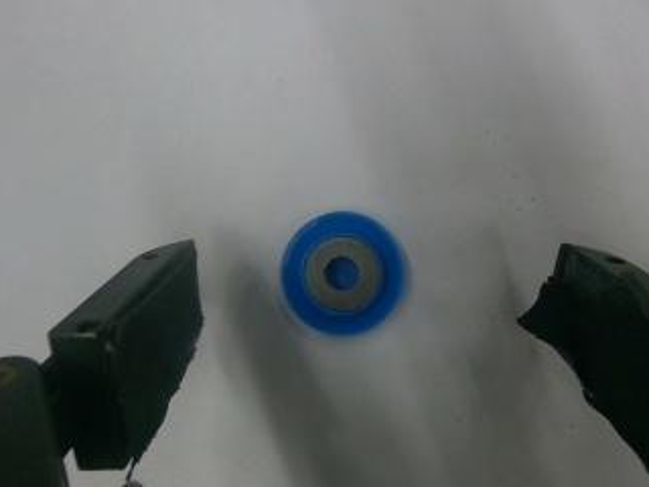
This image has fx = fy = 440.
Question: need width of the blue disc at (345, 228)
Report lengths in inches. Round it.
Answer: 1in

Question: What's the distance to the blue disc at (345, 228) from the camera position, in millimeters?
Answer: 108mm

